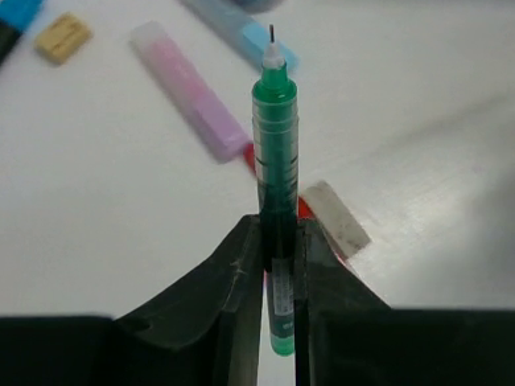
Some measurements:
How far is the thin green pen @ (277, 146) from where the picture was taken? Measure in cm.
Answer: 12 centimeters
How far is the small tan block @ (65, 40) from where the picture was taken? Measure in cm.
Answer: 36 centimeters
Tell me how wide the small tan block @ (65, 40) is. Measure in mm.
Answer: 37 millimeters
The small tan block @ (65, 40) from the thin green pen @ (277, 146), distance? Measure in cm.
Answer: 30 centimeters
